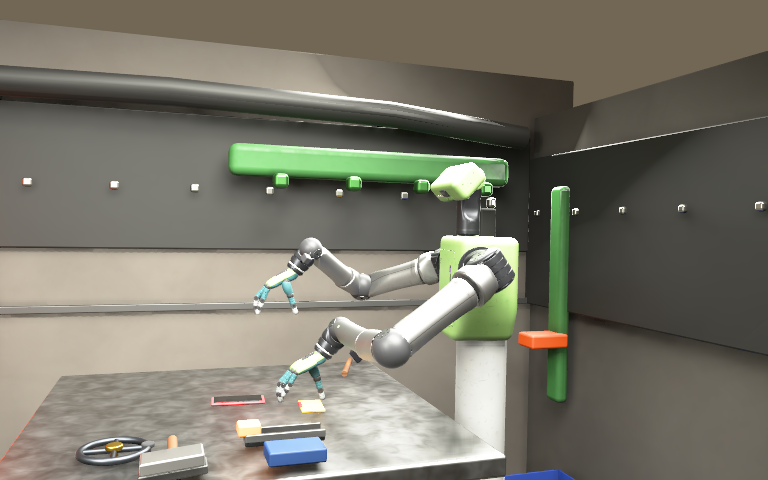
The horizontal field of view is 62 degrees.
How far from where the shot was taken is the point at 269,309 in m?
2.713

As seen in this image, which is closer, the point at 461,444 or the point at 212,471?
the point at 212,471

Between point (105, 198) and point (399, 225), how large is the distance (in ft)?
4.000

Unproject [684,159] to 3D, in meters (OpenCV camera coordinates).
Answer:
(1.014, -0.272, 2.154)

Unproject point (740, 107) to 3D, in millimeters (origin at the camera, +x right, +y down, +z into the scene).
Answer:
(1106, -411, 1980)

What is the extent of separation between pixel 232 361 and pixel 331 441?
1288mm

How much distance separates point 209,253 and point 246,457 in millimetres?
1388

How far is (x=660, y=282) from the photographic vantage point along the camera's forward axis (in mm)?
2251

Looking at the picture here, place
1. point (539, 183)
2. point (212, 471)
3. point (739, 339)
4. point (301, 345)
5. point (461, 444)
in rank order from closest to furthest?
point (212, 471)
point (461, 444)
point (739, 339)
point (301, 345)
point (539, 183)

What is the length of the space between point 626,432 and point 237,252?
170.3cm

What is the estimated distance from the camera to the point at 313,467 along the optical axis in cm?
132.4

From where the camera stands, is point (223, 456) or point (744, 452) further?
point (744, 452)

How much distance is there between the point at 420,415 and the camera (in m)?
1.709

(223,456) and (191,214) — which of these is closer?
(223,456)

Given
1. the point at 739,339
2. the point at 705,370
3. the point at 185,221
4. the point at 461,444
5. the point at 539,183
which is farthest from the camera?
the point at 539,183

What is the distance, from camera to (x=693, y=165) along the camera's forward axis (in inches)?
83.32

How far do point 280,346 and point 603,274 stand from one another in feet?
4.493

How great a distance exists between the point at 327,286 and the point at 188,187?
71.6 centimetres

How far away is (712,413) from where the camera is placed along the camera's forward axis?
6.779 ft

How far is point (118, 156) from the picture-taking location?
2.491 m

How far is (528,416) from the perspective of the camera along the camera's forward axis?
10.231 feet

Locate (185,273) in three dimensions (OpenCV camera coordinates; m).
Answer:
(-0.809, 0.137, 2.601)

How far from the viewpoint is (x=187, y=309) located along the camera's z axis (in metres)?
2.590
